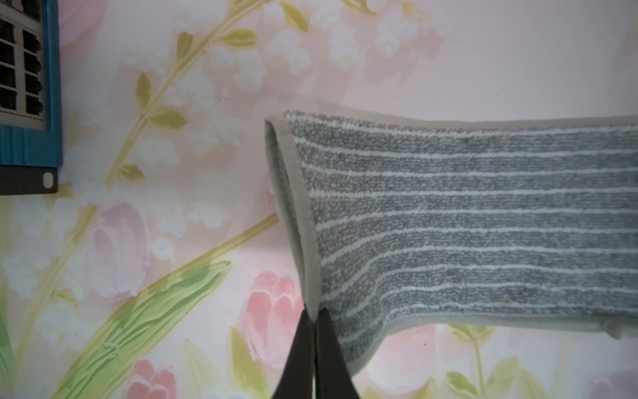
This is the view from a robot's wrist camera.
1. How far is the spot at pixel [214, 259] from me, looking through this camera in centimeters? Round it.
17 centimeters.
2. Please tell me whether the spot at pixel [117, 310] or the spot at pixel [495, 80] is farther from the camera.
That's the spot at pixel [117, 310].
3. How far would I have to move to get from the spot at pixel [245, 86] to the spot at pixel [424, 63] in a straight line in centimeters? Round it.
approx 13 centimeters
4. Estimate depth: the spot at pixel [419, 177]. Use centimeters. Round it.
I'd say 16 centimeters.
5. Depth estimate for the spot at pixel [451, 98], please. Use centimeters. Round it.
It's 15 centimeters away.
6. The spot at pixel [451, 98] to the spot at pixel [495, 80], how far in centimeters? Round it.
3 centimeters or so.
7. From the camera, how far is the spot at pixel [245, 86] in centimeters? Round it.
About 17 centimeters from the camera.
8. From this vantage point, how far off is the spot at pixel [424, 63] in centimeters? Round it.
16 centimeters, roughly.
